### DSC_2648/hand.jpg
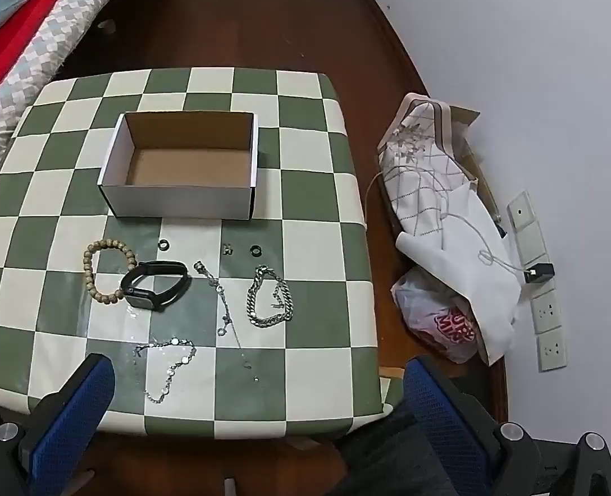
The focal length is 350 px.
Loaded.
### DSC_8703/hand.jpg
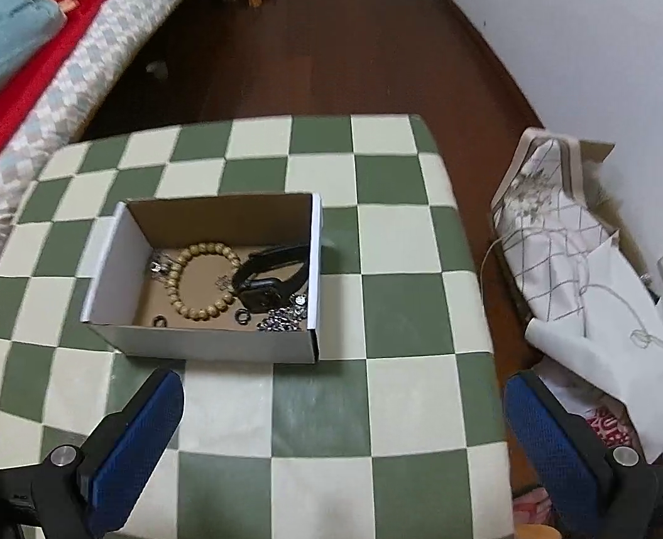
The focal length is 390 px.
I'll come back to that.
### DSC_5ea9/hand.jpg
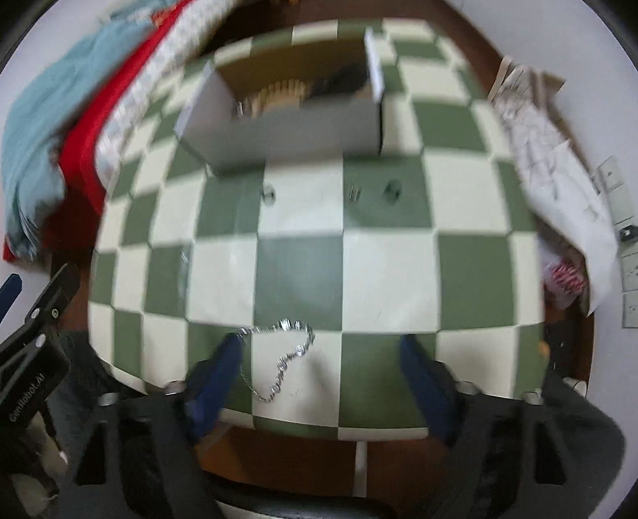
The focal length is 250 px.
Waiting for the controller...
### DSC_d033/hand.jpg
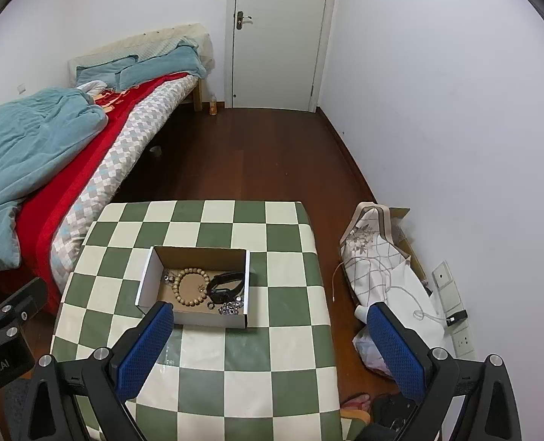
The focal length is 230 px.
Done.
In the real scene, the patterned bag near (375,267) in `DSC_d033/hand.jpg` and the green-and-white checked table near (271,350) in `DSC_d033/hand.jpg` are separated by 566 millimeters, point to point.
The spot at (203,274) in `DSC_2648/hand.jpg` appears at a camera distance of 391 millimeters.
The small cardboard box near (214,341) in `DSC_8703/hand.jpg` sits 270 millimeters from the camera.
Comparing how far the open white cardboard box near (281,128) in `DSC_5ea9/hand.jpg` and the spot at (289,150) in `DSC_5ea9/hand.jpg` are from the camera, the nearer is the open white cardboard box near (281,128) in `DSC_5ea9/hand.jpg`.
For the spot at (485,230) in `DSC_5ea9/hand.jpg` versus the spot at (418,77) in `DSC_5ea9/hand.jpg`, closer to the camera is the spot at (485,230) in `DSC_5ea9/hand.jpg`.
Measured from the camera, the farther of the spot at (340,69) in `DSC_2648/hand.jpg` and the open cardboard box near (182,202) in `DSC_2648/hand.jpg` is the spot at (340,69) in `DSC_2648/hand.jpg`.
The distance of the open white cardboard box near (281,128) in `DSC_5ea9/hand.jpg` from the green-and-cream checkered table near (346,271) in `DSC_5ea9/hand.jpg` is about 131 millimeters.
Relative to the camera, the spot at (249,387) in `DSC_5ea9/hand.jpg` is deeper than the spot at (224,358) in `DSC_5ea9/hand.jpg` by 105 millimeters.
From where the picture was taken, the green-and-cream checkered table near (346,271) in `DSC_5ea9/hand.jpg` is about 201 millimeters away.
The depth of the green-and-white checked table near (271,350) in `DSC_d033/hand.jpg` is 349 millimeters.
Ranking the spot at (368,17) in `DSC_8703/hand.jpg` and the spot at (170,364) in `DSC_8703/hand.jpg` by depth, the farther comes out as the spot at (368,17) in `DSC_8703/hand.jpg`.
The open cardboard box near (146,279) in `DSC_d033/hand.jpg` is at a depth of 351 millimeters.
